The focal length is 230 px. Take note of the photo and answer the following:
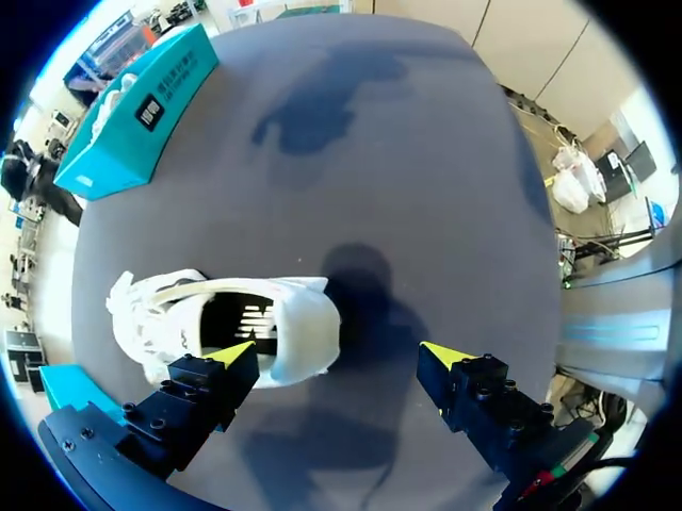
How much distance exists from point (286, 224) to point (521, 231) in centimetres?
29.5

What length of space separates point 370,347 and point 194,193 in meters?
0.286

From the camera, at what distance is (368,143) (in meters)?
0.249

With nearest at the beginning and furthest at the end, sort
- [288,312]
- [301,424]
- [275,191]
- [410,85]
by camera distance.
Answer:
[288,312], [301,424], [275,191], [410,85]

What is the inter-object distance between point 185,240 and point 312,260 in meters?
0.167

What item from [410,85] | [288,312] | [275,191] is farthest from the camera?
[410,85]

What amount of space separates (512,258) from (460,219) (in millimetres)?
85

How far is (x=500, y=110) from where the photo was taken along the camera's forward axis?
264mm

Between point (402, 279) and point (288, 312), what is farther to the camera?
point (402, 279)

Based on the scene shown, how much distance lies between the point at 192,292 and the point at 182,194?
197mm

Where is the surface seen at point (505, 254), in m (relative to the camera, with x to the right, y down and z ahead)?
(0.200, -0.007, 0.217)

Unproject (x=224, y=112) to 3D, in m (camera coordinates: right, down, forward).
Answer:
(-0.188, -0.243, 0.275)

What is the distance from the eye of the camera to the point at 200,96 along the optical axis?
11.52 inches

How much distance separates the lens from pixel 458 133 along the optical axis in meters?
0.251

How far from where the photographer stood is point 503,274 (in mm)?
213

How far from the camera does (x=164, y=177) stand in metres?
0.256

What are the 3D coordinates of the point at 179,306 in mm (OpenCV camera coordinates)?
(-118, 34, 134)

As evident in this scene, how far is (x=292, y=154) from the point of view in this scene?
0.817 ft

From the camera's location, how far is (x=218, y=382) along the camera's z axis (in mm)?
61

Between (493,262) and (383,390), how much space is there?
0.613 ft

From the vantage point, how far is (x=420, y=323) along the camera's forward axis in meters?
0.208

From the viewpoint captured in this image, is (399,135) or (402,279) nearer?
(402,279)
